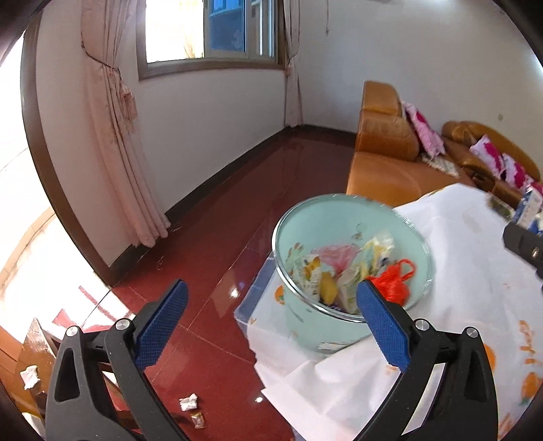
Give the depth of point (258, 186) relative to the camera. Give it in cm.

155.1 cm.

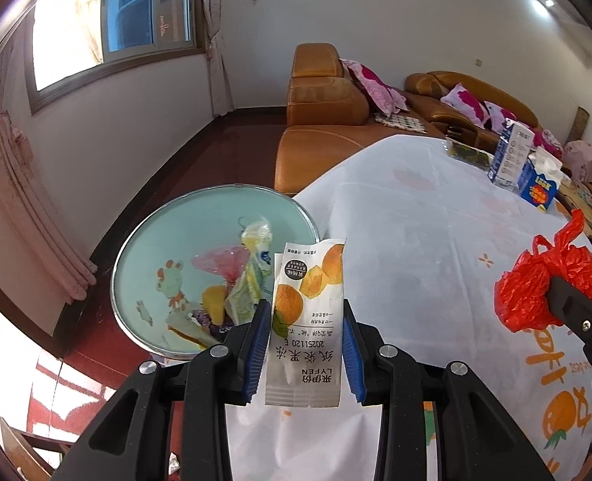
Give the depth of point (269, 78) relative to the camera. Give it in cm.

211.7 cm.

